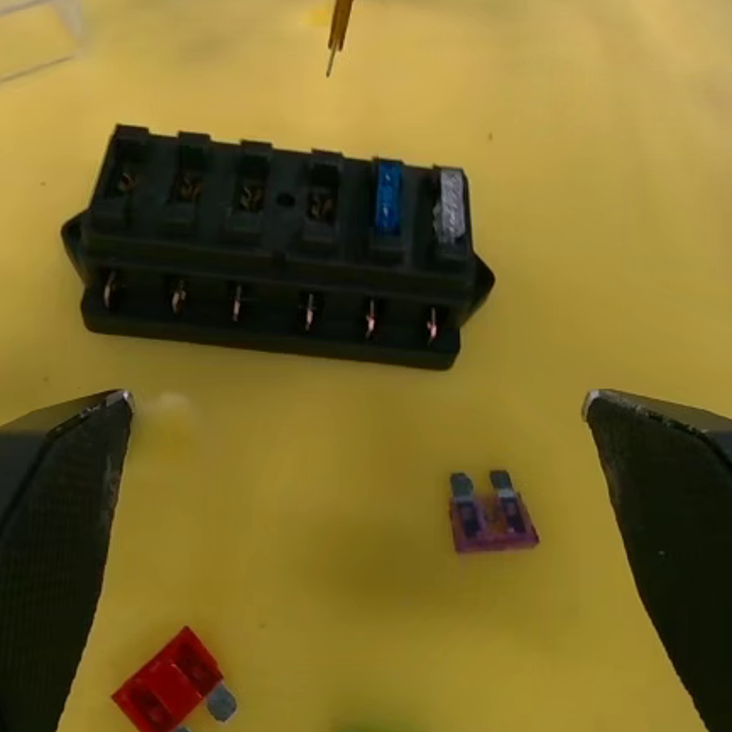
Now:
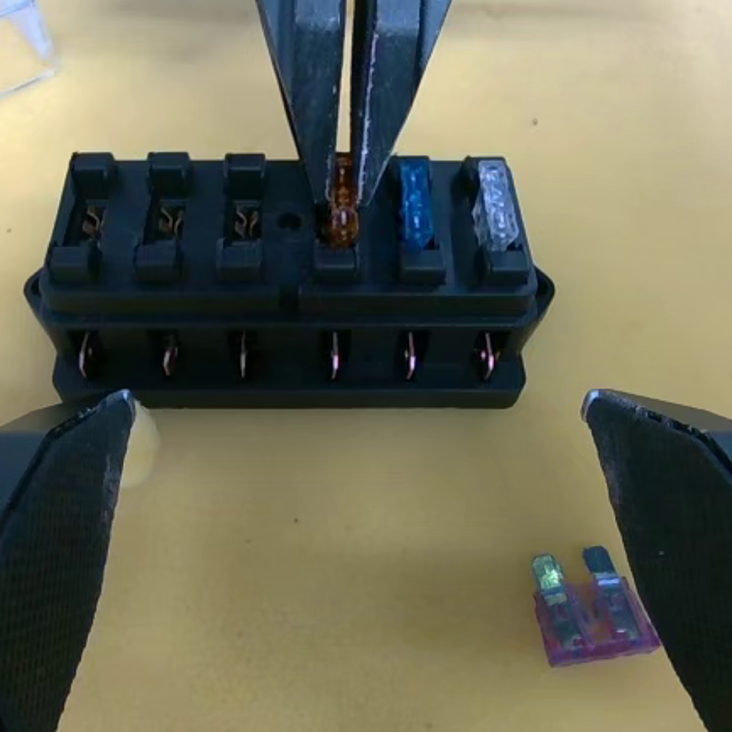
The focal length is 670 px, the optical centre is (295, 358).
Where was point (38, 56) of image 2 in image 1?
[73, 38]
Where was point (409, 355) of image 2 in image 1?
[370, 318]
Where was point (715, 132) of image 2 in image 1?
[640, 163]
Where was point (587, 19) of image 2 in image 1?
[549, 56]
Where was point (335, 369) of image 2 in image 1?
[309, 323]
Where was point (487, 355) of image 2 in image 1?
[431, 325]
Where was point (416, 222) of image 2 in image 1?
[385, 212]
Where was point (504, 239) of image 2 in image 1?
[453, 233]
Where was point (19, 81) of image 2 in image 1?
[55, 56]
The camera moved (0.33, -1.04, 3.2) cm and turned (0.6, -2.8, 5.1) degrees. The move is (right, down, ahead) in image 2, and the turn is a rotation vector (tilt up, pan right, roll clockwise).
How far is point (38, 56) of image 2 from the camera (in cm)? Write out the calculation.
Same point in image 1: (73, 38)
Lens distortion: small
Corrected for the turn = (73, 38) rotated by (-0.6, 2.8, -5.1) degrees = (83, 71)
Parallax in x = 83 - 38 = 45 px
Pixels from centre = 83 - 295 = -212 px
Depth = (focal length * move right - pixels from centre * move ahead) / parallax = (670 * 0.33 - (-212) * 3.2) / 45 = (221.1 - (-678.4)) / 45 = 899.5 / 45 = 20.0 cm
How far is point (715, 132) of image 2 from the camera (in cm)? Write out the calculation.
Same point in image 1: (640, 163)
Lens distortion: too large to triangulate
Depth by eye ≈ 17.6 cm
